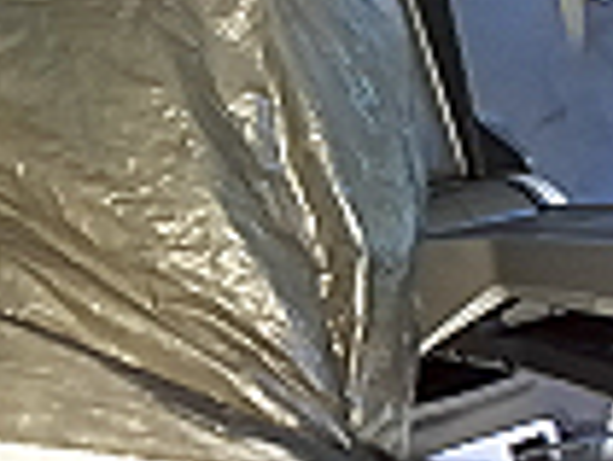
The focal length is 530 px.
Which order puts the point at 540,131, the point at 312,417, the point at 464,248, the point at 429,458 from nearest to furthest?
1. the point at 312,417
2. the point at 464,248
3. the point at 429,458
4. the point at 540,131

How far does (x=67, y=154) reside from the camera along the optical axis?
14.1 centimetres

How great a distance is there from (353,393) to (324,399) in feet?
0.035

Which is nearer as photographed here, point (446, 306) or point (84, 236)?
point (84, 236)

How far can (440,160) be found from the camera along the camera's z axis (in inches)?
18.67

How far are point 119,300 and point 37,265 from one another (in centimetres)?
2.6

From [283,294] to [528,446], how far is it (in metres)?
0.403

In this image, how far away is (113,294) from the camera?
0.447 feet

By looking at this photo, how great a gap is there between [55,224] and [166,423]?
2.44 inches

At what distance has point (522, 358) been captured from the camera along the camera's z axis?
10.11 inches

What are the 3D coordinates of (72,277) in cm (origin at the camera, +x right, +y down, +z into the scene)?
(-6.3, 1.3, 13.8)

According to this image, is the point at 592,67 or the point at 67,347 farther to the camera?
the point at 592,67

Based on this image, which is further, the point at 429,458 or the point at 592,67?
the point at 592,67

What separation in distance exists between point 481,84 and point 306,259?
0.375 m

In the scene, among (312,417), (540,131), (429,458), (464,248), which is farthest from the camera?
(540,131)

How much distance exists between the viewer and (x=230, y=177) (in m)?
0.142

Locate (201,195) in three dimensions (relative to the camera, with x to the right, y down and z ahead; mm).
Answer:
(-28, -9, 137)

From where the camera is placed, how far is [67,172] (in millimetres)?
141

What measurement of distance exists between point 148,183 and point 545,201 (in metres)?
0.310

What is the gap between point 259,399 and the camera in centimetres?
13.0

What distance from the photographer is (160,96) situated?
14.2 cm

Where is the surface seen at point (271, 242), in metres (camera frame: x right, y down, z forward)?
(-0.010, 0.003, 0.141)

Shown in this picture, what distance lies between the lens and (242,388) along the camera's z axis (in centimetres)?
13.0
